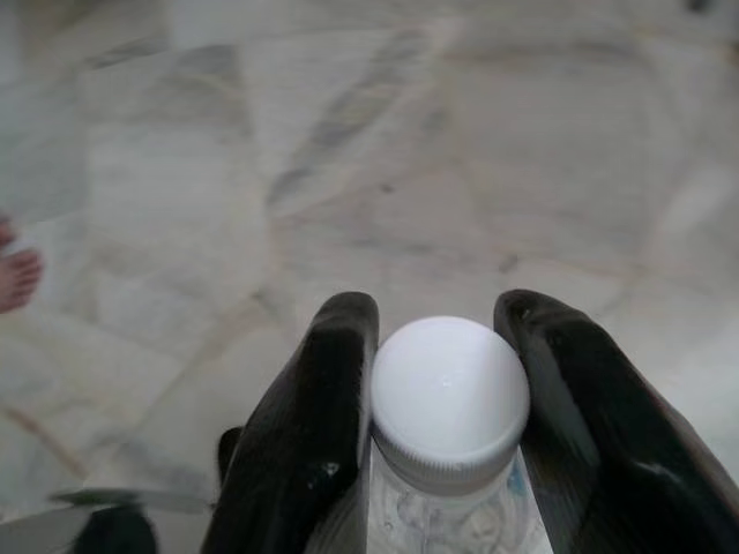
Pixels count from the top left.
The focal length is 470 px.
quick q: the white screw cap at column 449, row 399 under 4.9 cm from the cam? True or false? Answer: false
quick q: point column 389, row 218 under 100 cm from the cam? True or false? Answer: true
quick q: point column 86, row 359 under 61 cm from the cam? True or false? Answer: false
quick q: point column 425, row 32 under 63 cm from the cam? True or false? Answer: false
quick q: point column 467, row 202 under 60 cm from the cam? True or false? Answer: false
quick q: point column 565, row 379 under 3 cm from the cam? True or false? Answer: false
